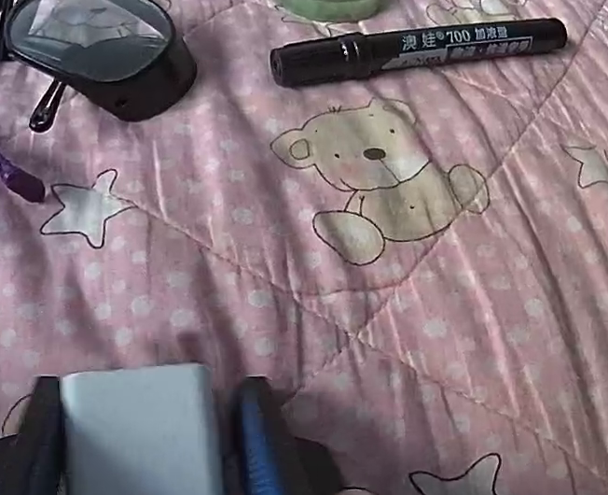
(1) Work out how far point x=95, y=415 is from the camera's viewpoint. Give it in cm. Just the number.
Solution: 10.2
(2) Which one is less deep in the scene, point x=16, y=365 or point x=590, y=315?
Solution: point x=16, y=365
(3) Does the camera see point x=26, y=367 at a greater distance than point x=574, y=49? (yes/no)
Solution: no
(4) Between point x=95, y=415 and point x=26, y=367, how far is it? Give it in cm. Just the number.
Solution: 3.3
(5) Please tell me the depth of point x=526, y=75 as seen from the camera. Give it in cm. Just the number.
Solution: 21.4
(6) Please report the distance between the lens and point x=20, y=94. Give it in cm. Just the number.
Solution: 18.1
(7) distance point x=574, y=49 and point x=20, y=94
Give it in cm. Just the number.
Solution: 23.6
